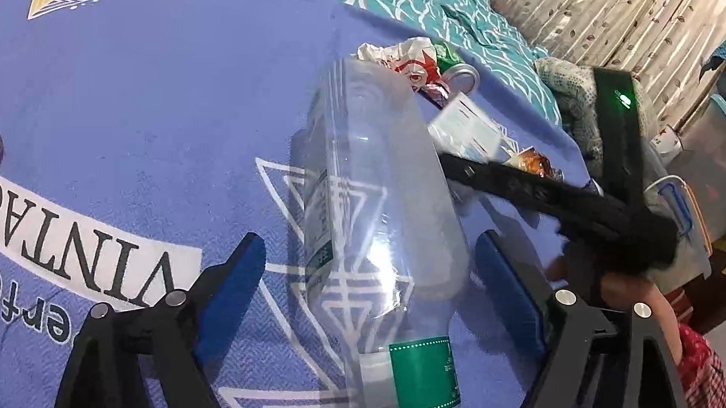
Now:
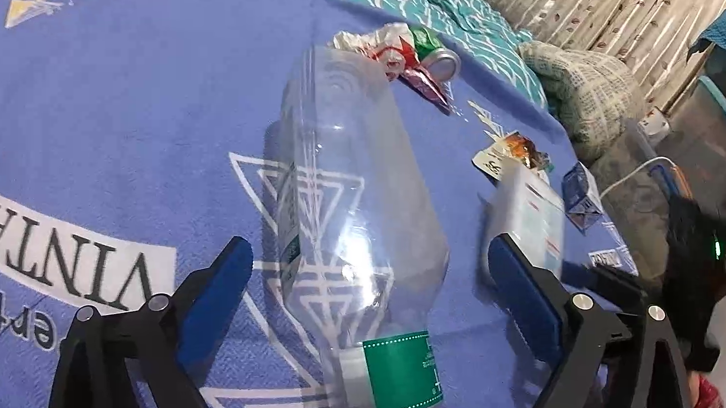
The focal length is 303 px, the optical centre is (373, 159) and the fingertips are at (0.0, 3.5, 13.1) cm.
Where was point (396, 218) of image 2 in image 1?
[418, 227]
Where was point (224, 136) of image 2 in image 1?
[250, 142]
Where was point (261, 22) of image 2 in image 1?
[285, 31]
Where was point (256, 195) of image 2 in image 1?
[282, 201]
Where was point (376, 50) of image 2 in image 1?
[398, 63]
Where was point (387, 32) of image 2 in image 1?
[411, 46]
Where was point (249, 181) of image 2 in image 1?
[275, 186]
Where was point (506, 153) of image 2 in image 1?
[522, 169]
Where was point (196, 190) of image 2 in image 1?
[222, 193]
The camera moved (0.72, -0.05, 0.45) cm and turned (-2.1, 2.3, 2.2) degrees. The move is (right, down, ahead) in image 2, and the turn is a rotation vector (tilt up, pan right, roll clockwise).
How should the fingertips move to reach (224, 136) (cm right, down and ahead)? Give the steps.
Same point in image 1: (250, 142)
Lens distortion: too large to triangulate
Estimated depth ≈ 16.5 cm
Right of the camera ≈ -8.9 cm
Down from the camera ≈ -1.4 cm
Offset = (right, down, depth) − fingertips = (-8.9, -1.4, 16.5) − (0.0, 3.5, 13.1) = (-8.9, -4.9, 3.4) cm
Would the fingertips close on that exact spot? no
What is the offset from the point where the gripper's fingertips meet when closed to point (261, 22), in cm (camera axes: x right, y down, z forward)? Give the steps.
Same point in image 1: (285, 31)
Lens distortion: too large to triangulate
Estimated depth ≈ 28.3 cm
Right of the camera ≈ -11.9 cm
Down from the camera ≈ -14.6 cm
Offset = (right, down, depth) − fingertips = (-11.9, -14.6, 28.3) − (0.0, 3.5, 13.1) = (-11.9, -18.1, 15.2) cm
Would the fingertips close on that exact spot? no
